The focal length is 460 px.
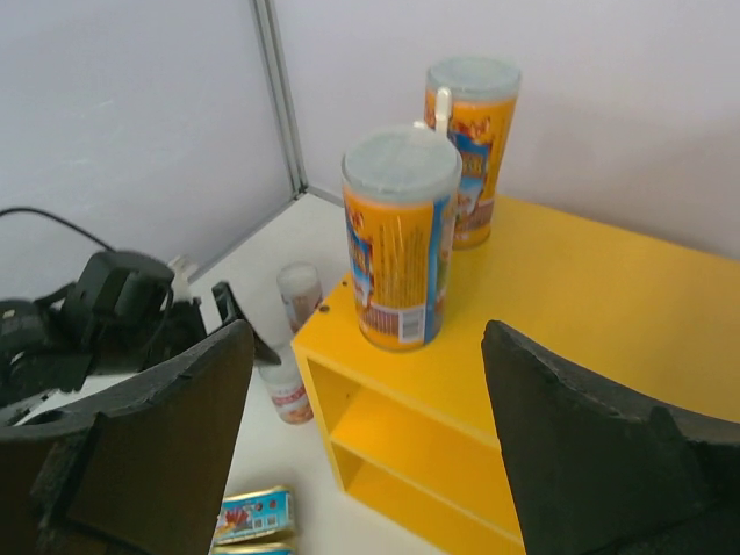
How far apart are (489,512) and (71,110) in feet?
2.381

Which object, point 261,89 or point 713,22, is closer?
point 713,22

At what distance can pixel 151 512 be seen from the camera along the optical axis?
0.258 feet

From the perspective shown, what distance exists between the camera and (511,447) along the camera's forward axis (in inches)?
4.72

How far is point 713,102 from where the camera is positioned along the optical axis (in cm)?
50.8

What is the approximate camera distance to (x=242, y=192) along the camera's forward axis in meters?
0.960

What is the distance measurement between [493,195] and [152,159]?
629 millimetres

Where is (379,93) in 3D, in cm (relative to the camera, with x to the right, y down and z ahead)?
(1.6, -31.9, 78.2)

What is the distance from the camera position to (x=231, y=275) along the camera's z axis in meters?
0.877

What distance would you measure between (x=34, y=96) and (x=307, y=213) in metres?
0.513

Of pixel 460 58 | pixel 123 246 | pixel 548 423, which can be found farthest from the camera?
pixel 123 246

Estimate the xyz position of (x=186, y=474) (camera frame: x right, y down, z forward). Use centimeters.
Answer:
(-3.8, 4.1, 9.3)

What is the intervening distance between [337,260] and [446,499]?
55.1 cm

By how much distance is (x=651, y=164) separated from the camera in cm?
59.1

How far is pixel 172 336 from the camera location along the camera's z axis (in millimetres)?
471

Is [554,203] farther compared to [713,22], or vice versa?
[554,203]

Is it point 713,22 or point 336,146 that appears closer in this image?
point 713,22

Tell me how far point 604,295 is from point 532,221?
0.320ft

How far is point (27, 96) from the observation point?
1.922 feet

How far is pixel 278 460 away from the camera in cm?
62.9

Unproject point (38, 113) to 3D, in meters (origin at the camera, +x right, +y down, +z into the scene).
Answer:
(-0.443, -0.220, 0.604)

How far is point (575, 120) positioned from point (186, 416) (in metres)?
0.657

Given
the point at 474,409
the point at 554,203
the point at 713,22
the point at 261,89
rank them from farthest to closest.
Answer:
the point at 261,89 > the point at 554,203 > the point at 713,22 > the point at 474,409
